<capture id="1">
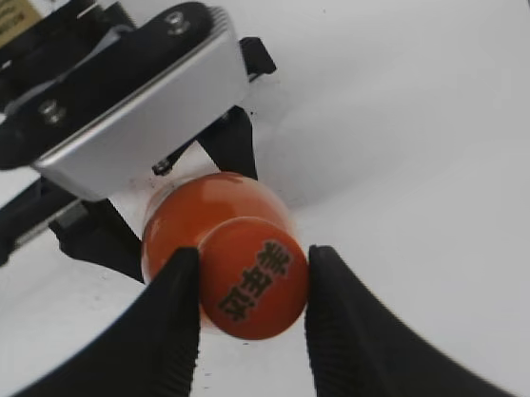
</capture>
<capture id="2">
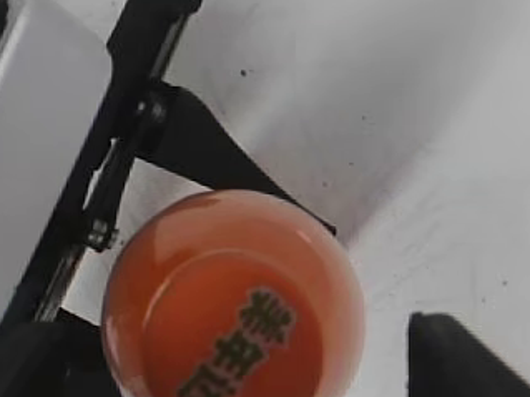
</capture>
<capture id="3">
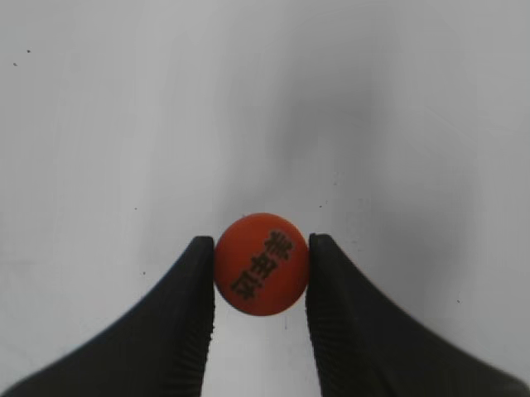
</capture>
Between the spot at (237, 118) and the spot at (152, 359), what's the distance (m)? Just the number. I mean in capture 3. 0.136
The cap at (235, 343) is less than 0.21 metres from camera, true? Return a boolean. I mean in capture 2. true
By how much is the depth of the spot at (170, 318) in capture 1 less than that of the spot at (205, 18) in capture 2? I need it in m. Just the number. 0.282
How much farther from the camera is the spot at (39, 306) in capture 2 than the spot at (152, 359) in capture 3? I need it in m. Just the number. 0.145
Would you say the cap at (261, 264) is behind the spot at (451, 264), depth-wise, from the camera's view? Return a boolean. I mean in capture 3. false
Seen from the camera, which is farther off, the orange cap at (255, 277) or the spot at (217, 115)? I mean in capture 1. spot at (217, 115)
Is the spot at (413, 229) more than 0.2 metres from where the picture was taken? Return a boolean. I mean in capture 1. true
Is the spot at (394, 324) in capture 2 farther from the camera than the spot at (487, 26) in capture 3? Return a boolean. true
